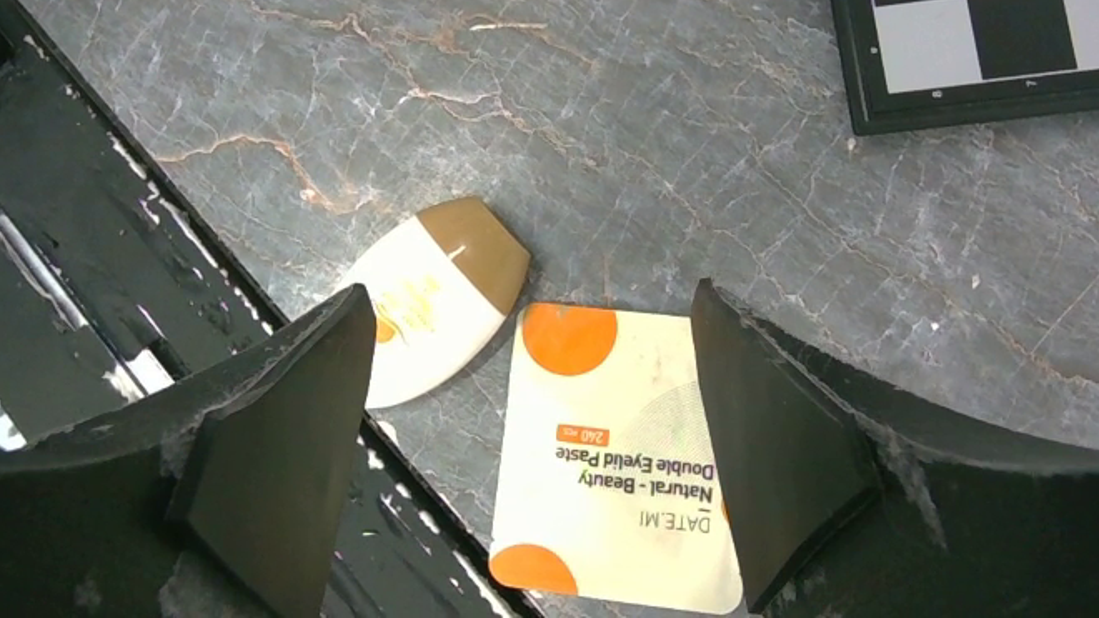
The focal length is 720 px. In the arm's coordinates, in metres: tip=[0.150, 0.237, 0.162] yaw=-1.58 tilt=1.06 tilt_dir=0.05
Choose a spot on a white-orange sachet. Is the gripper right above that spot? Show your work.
White-orange sachet: pixel (620, 462)
Where the gripper would land: (574, 323)
Offset right in the picture ≈ 0.018 m
Offset up in the picture ≈ -0.055 m
Picture right, in the arm's axes = (cos(yaw), sin(yaw)) = (cos(-1.58), sin(-1.58)) = (-0.009, -1.000)
Picture up, in the arm's axes = (-sin(yaw), cos(yaw)) = (1.000, -0.009)
Move = offset right * picture right + offset up * picture up = 0.018 * (-0.009, -1.000) + (-0.055) * (1.000, -0.009) = (-0.055, -0.018) m
Target = tip + move = (0.150, 0.237) + (-0.055, -0.018) = (0.095, 0.219) m
Length of the move = sqrt((-0.055)^2 + (-0.018)^2) = 0.058 m
Lined up (within 0.02 m)? 0.058 >= 0.02, so no
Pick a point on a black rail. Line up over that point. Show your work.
Black rail: pixel (87, 252)
Where the gripper would land: (574, 323)
Offset right in the picture ≈ -0.222 m
Offset up in the picture ≈ 0.034 m
Picture right, in the arm's axes = (cos(yaw), sin(yaw)) = (cos(-1.58), sin(-1.58)) = (-0.009, -1.000)
Picture up, in the arm's axes = (-sin(yaw), cos(yaw)) = (1.000, -0.009)
Move = offset right * picture right + offset up * picture up = -0.222 * (-0.009, -1.000) + 0.034 * (1.000, -0.009) = (0.036, 0.222) m
Target = tip + move = (0.150, 0.237) + (0.036, 0.222) = (0.186, 0.459) m
Length of the move = sqrt(0.036^2 + 0.222^2) = 0.225 m
Lined up before moving (within 0.02 m)? 0.225 >= 0.02, so no
